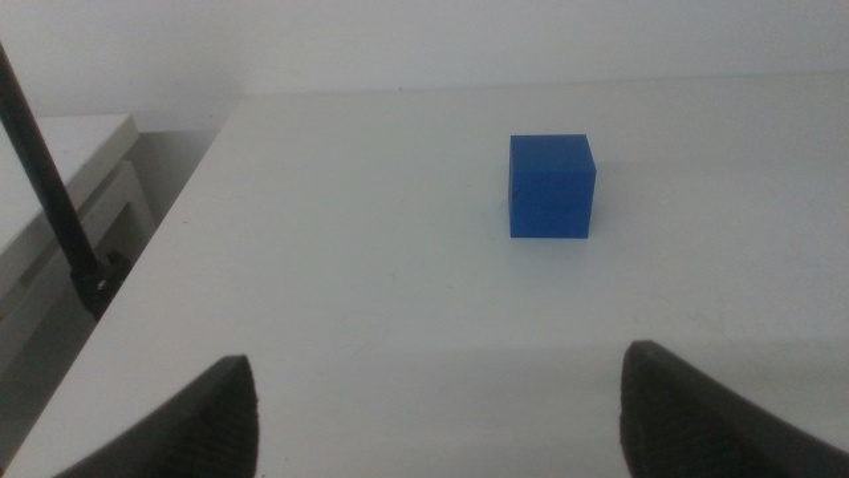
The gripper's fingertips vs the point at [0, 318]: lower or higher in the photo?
lower
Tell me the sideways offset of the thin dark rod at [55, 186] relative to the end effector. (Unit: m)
left 0.249 m
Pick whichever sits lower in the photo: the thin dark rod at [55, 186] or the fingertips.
the fingertips
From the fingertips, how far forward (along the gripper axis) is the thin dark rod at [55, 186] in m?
0.287 m
